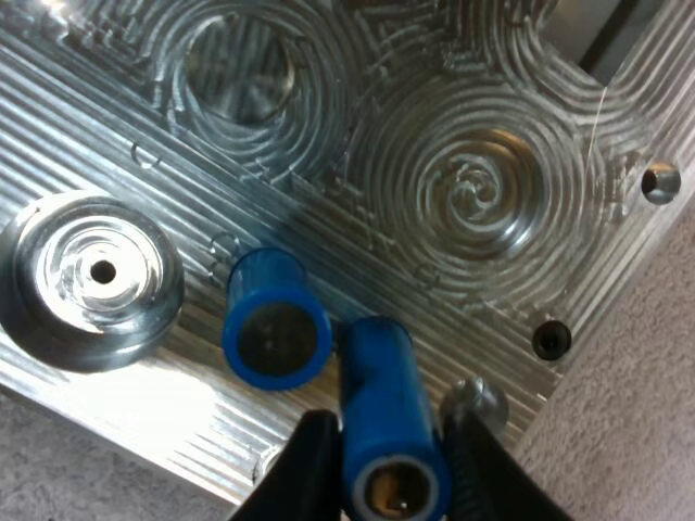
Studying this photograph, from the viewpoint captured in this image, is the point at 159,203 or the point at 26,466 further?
the point at 26,466

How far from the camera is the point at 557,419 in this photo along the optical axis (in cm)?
23.5

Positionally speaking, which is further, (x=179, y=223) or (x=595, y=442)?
(x=595, y=442)

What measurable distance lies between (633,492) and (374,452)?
0.185 m

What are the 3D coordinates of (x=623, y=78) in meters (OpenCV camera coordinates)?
(0.062, -0.045, 0.155)

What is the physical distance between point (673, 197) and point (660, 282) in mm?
75

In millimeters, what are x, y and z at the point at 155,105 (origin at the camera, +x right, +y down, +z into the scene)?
(-42, -35, 140)

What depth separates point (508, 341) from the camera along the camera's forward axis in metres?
0.165

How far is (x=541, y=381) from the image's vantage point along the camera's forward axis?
0.168 m

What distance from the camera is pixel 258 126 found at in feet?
0.473

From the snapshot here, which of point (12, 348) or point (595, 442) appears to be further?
point (595, 442)

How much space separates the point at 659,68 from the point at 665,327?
110 mm

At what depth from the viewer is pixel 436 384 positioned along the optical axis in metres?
0.164

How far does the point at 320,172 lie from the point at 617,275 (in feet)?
0.257

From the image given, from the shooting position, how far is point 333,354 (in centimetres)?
15.7

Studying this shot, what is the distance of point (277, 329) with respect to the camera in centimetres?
11.0

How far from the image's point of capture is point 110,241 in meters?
0.144

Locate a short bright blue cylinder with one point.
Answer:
(391, 423)
